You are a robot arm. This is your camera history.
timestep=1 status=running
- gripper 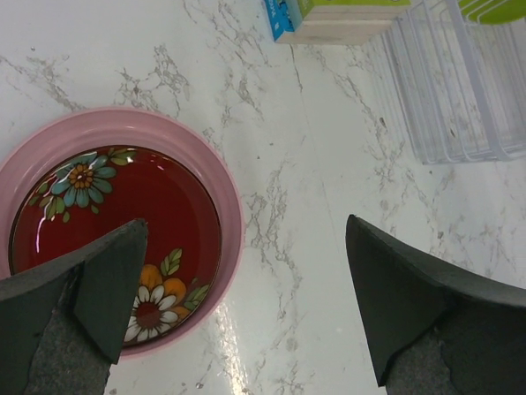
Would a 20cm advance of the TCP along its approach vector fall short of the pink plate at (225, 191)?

no

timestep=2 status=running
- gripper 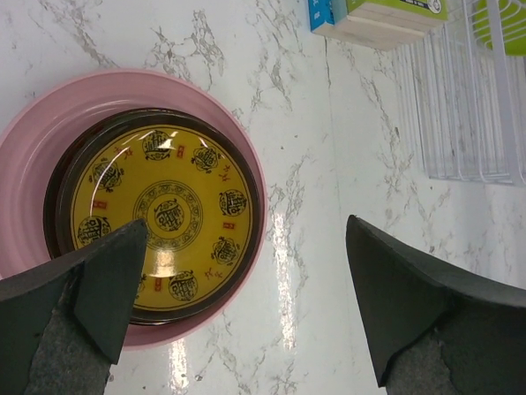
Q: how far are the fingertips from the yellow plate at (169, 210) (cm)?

13.0cm

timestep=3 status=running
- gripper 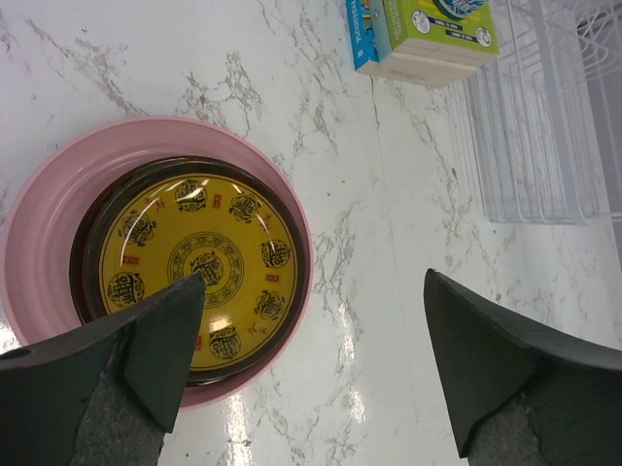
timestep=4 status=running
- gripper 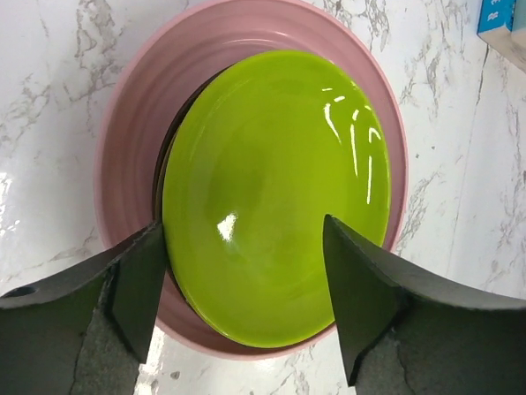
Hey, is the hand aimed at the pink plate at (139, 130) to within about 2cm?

no

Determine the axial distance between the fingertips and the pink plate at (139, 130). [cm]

4.1cm

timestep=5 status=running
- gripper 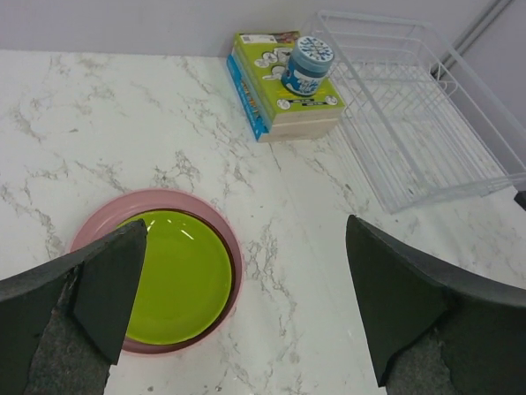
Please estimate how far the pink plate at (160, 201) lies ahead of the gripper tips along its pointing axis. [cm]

19.0cm

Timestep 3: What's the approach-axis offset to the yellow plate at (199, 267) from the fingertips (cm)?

7.4cm

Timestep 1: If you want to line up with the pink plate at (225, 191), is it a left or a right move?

left

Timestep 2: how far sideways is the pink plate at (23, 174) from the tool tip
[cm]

left 14.2cm

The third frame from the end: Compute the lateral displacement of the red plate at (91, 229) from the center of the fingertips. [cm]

left 13.5cm

